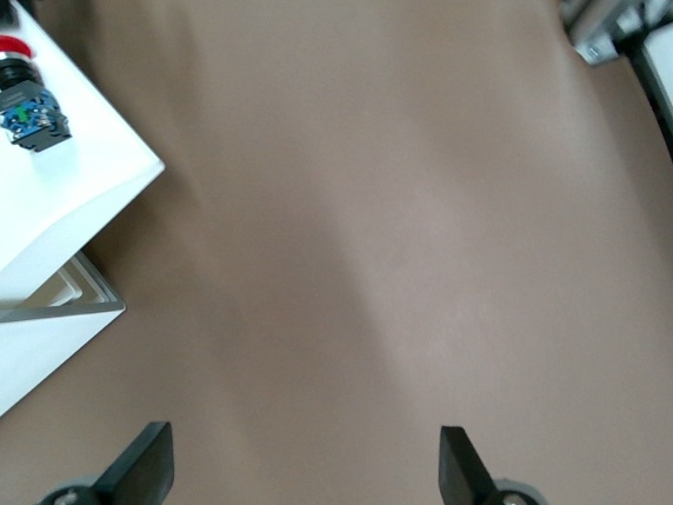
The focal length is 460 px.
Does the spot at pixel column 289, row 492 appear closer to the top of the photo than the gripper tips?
Nope.

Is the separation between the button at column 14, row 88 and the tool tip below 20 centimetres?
Nope.

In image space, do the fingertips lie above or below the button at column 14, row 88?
Below.

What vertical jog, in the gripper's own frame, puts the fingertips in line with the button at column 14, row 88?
Up by 17.3 centimetres.

